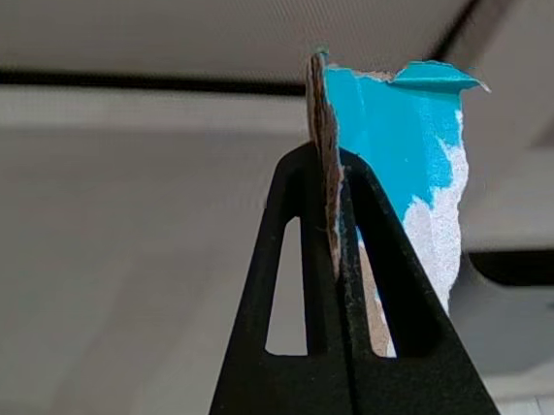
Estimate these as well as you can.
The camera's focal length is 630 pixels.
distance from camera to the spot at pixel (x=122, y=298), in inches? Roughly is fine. It's roughly 12 inches from the lens.
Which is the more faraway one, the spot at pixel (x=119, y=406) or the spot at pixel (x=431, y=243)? It would be the spot at pixel (x=119, y=406).
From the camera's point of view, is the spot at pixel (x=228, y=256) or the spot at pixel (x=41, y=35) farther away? My answer is the spot at pixel (x=228, y=256).
